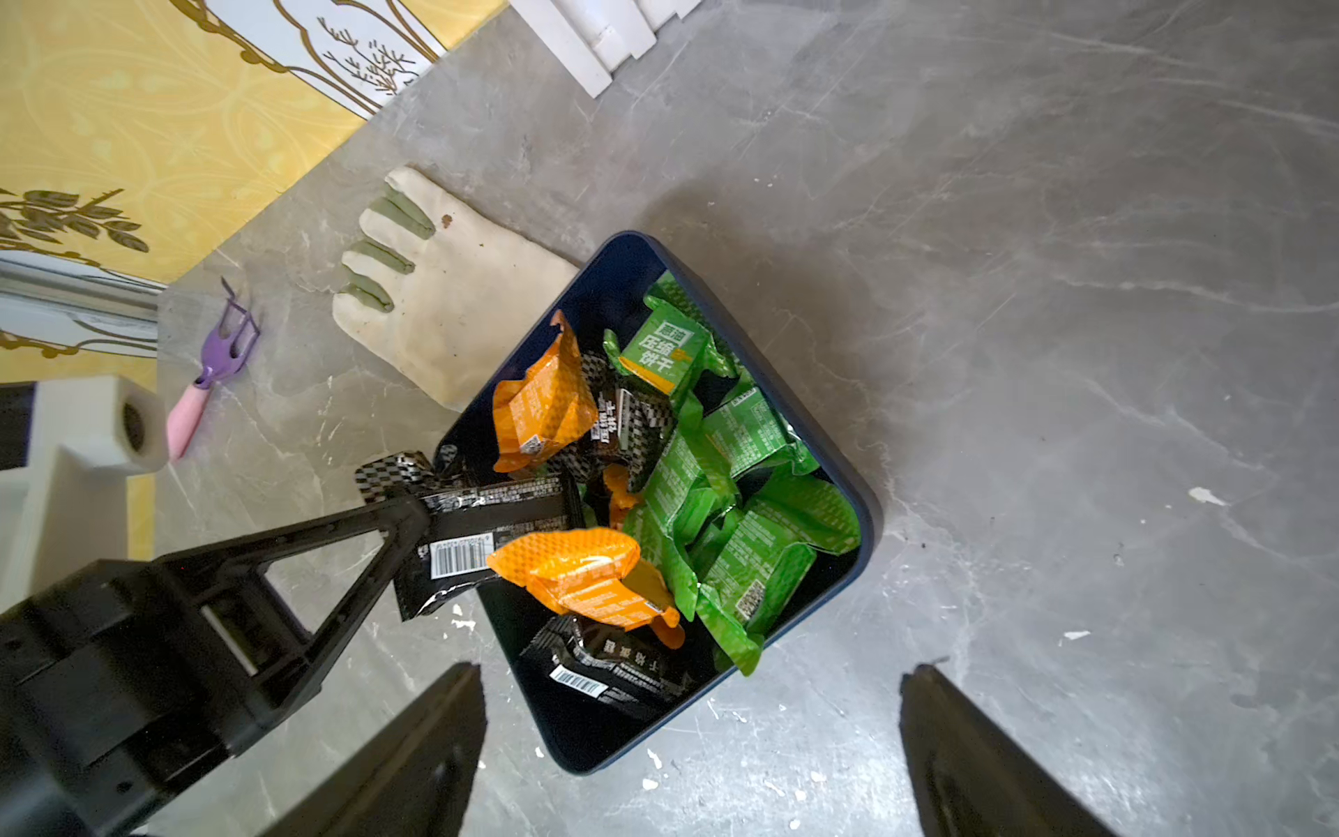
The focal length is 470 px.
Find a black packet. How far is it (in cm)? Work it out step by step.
Pixel: (588, 655)
Edges: (594, 698), (625, 631)
Span in the image = √((625 − 594)² + (698 − 631)²) = 74 px
Real span ≈ 3.7 cm
Distance = focal length × real span / span in the image = 470 × 3.7 / 74 = 23.5 cm
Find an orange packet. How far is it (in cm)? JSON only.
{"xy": [546, 411], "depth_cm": 24.2}
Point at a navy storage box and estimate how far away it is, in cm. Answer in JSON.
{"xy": [588, 734], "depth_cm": 23.2}
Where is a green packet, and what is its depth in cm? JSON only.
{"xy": [802, 518], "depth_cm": 20.9}
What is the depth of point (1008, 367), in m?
0.21
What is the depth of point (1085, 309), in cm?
20.1
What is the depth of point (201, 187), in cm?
50.9
